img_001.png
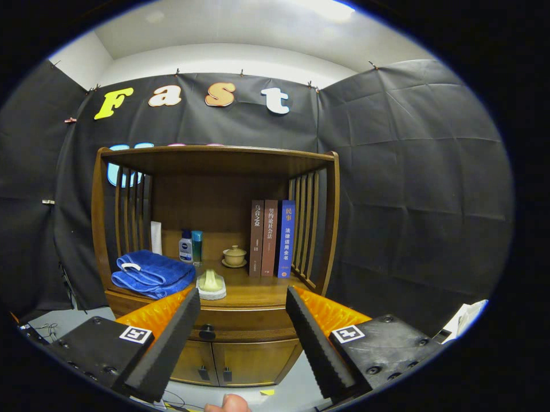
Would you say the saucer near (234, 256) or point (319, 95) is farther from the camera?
point (319, 95)
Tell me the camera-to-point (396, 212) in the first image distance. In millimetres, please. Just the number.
738
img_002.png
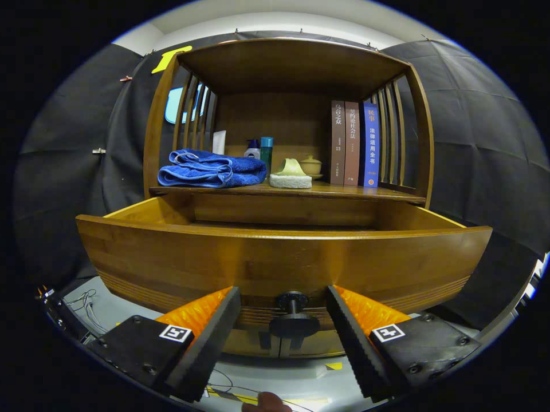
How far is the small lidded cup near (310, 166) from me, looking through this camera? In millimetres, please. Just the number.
505
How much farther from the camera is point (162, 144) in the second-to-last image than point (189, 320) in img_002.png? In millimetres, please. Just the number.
829
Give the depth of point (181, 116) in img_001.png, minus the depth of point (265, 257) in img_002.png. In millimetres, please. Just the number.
818
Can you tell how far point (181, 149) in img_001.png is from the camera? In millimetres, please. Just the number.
319
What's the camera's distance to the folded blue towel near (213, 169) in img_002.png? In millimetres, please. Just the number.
301
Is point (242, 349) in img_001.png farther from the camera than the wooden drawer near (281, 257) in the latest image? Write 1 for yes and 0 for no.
1
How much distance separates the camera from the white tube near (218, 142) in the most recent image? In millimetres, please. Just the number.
522
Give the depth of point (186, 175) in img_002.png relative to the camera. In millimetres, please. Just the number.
292
